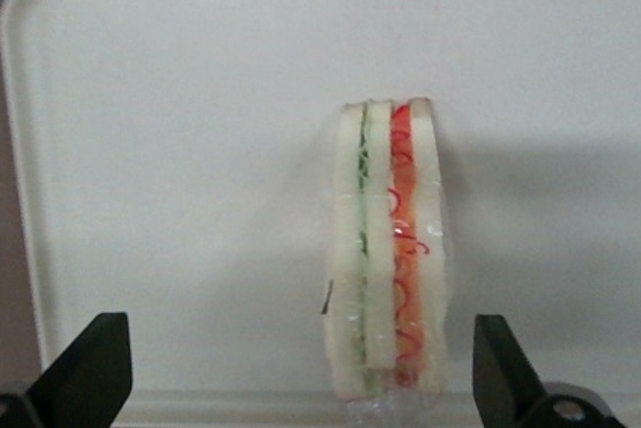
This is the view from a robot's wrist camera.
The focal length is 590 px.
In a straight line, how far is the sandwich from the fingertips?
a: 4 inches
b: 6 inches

a

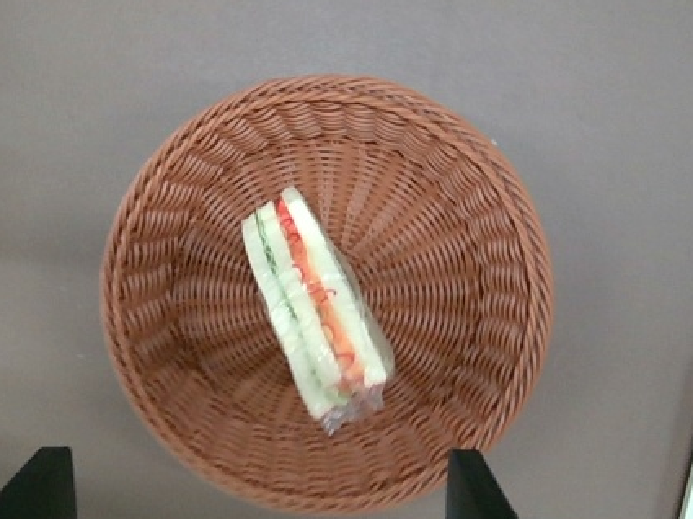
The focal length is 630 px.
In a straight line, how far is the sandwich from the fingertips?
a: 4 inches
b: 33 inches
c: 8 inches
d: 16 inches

c

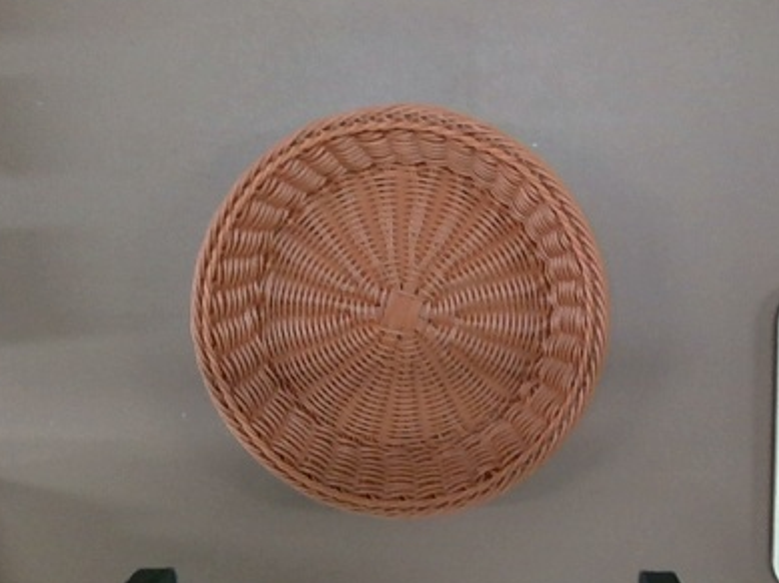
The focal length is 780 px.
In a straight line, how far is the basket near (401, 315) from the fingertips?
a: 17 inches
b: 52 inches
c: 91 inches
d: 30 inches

a

